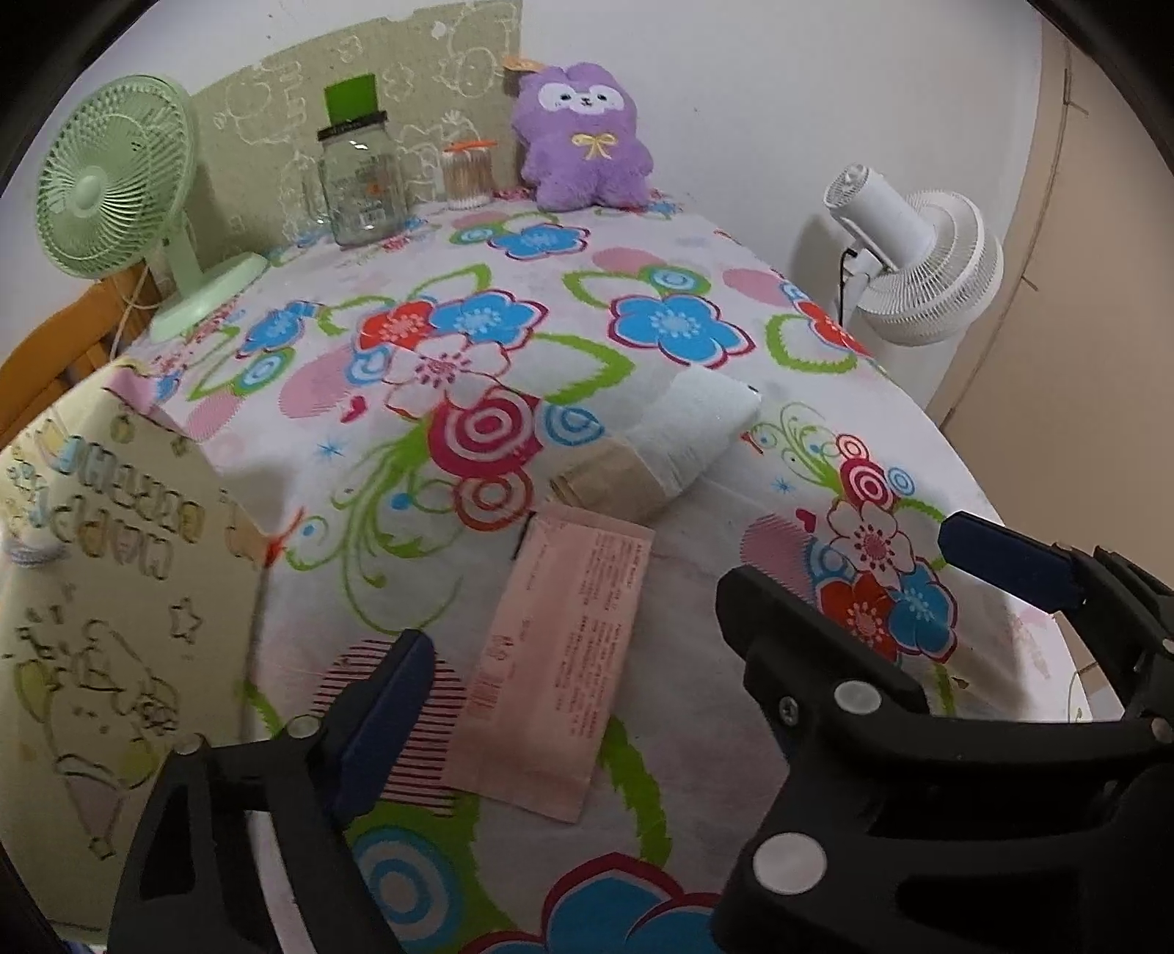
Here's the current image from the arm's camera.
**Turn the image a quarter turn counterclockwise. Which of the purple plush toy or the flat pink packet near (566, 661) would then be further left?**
The purple plush toy

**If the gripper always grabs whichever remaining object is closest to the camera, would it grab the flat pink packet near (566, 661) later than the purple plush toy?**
No

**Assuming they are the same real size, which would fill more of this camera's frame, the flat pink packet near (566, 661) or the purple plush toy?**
The flat pink packet

